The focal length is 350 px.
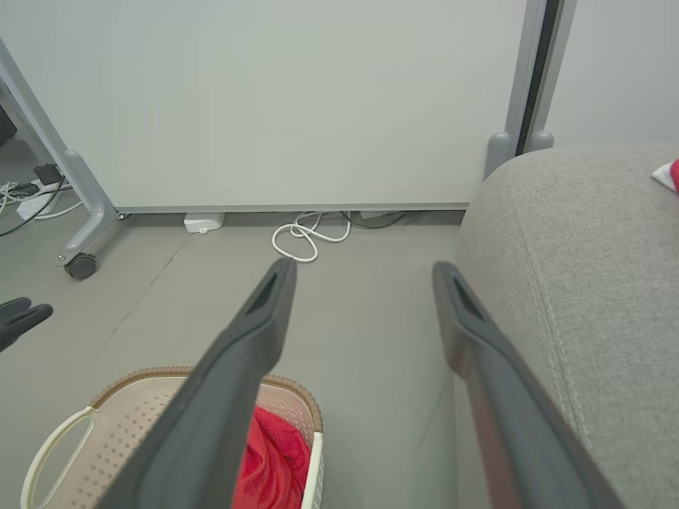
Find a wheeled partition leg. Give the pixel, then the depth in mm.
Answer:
(76,245), 824 mm

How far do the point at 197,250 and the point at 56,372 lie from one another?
0.358 metres

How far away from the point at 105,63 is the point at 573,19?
2.698 feet

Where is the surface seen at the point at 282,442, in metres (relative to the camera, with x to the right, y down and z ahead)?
(-0.073, 0.242, 0.446)

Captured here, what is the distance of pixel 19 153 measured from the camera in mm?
1613

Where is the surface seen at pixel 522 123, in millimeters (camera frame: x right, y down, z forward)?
(342, -247, 617)

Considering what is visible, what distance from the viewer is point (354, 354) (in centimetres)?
59.7

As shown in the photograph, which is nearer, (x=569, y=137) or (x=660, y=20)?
(x=660, y=20)

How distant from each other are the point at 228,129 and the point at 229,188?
149mm

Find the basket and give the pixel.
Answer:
[126, 417]

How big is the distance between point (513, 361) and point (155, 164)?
35.33 inches

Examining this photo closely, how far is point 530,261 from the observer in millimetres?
258

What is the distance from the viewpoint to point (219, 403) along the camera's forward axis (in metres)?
0.067

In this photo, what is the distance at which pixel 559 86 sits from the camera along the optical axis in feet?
1.817

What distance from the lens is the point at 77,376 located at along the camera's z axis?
639 mm

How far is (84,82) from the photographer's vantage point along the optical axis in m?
0.696

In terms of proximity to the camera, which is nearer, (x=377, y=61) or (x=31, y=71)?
(x=377, y=61)

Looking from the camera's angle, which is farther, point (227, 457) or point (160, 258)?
point (160, 258)

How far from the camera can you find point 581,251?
0.779 ft
